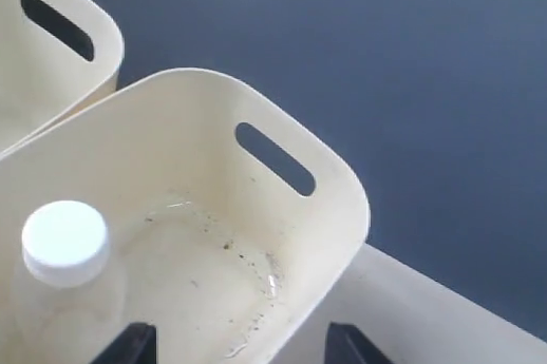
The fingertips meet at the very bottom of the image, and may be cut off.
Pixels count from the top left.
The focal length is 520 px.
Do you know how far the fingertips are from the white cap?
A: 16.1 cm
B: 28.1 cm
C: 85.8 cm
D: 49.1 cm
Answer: A
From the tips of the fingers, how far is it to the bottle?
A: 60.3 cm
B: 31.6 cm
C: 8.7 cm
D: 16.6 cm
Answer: D
